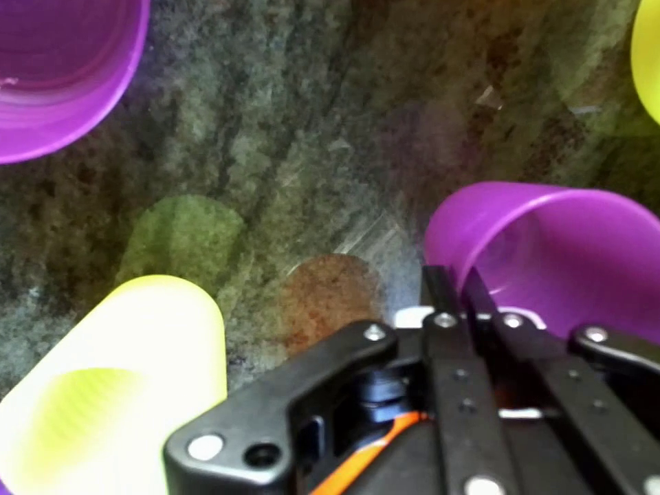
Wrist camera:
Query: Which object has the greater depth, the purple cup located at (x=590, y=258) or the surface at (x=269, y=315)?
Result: The surface at (x=269, y=315).
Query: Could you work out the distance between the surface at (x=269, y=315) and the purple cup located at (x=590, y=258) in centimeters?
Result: ~15.1 centimeters.
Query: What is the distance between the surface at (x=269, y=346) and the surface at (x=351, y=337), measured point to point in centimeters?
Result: ~15.5 centimeters.
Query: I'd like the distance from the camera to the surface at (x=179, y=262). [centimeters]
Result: ~24.1 centimeters.
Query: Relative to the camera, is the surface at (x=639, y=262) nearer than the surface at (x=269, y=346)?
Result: Yes.
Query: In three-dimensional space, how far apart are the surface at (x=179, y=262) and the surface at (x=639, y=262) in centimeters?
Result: ~19.1 centimeters.
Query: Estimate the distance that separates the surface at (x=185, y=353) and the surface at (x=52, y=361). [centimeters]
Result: ~4.2 centimeters.
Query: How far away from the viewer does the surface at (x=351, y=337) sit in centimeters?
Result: ~11.8 centimeters.
